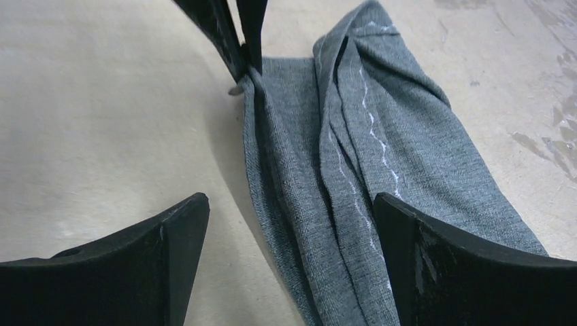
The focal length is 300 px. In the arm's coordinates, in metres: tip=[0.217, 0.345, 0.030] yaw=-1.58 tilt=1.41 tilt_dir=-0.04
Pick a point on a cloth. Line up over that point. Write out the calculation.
Cloth: pixel (355, 135)
Spot straight below the gripper: (288, 203)
Gap right in the picture ≈ 0.044 m
Gap up in the picture ≈ 0.050 m
Picture right, in the arm's axes = (cos(yaw), sin(yaw)) = (cos(-1.58), sin(-1.58)) = (-0.009, -1.000)
Picture up, in the arm's axes = (-sin(yaw), cos(yaw)) = (1.000, -0.009)
Move = gap right · picture right + gap up · picture up = 0.044 · (-0.009, -1.000) + 0.050 · (1.000, -0.009) = (0.050, -0.044) m
New position = tip + move = (0.217, 0.345) + (0.050, -0.044) = (0.267, 0.301) m
Length of the move = √(0.050² + (-0.044)²) = 0.067 m
Lined up already (within 0.02 m)? 0.067 ≥ 0.02, so no
